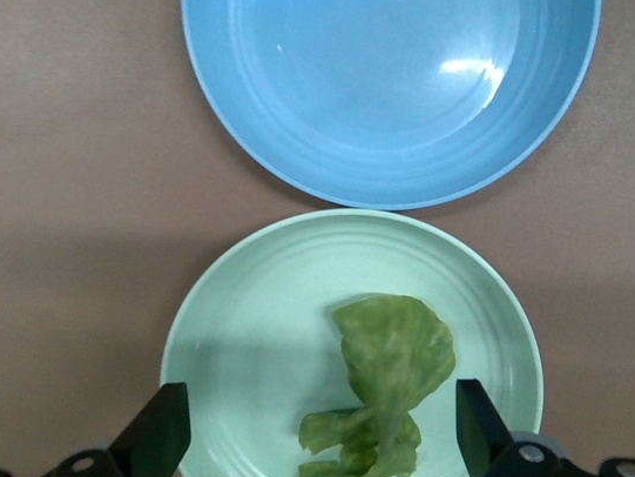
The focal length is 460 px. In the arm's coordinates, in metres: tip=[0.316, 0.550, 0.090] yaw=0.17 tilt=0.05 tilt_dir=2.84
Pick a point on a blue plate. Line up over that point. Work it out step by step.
Blue plate: pixel (389, 72)
Going straight down, the gripper lands at: (336, 328)
Offset right in the picture ≈ 0.027 m
Offset up in the picture ≈ 0.129 m
Picture right, in the arm's axes = (cos(yaw), sin(yaw)) = (cos(0.17), sin(0.17)) = (0.986, 0.169)
Picture up, in the arm's axes = (-sin(yaw), cos(yaw)) = (-0.169, 0.986)
Move = offset right × picture right + offset up × picture up = 0.027 × (0.986, 0.169) + 0.129 × (-0.169, 0.986) = (0.005, 0.132) m
New position = tip + move = (0.316, 0.550) + (0.005, 0.132) = (0.321, 0.682) m
Length of the move = √(0.005² + 0.132²) = 0.132 m
Lined up before the move (within 0.02 m)? 0.132 ≥ 0.02, so no
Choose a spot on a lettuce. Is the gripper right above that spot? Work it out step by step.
Lettuce: pixel (396, 343)
Going straight down, the gripper lands at: (336, 328)
Offset right in the picture ≈ 0.029 m
Offset up in the picture ≈ -0.004 m
Picture right, in the arm's axes = (cos(yaw), sin(yaw)) = (cos(0.17), sin(0.17)) = (0.986, 0.169)
Picture up, in the arm's axes = (-sin(yaw), cos(yaw)) = (-0.169, 0.986)
Move = offset right × picture right + offset up × picture up = 0.029 × (0.986, 0.169) + (-0.004) × (-0.169, 0.986) = (0.029, 0.001) m
New position = tip + move = (0.316, 0.550) + (0.029, 0.001) = (0.345, 0.551) m
Length of the move = √(0.029² + 0.001²) = 0.029 m
Lined up (within 0.02 m)? 0.029 ≥ 0.02, so no
